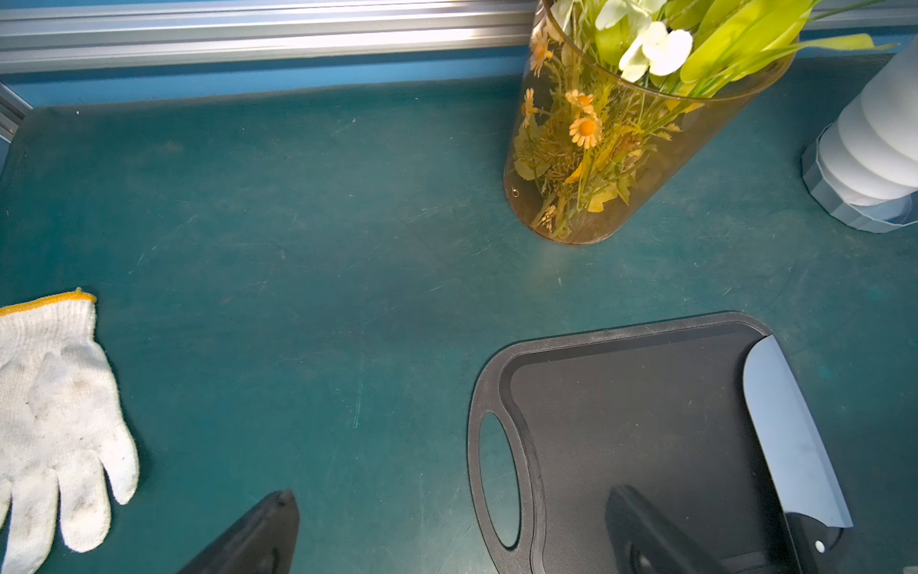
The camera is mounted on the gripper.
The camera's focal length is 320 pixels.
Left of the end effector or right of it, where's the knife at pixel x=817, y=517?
right
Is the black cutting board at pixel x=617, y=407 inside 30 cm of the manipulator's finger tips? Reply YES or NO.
YES
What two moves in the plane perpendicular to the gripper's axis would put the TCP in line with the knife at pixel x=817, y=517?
11.7 in right and 6.9 in down
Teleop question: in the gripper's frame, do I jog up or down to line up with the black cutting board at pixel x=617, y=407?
down
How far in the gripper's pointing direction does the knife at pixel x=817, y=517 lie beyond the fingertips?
3.8 in
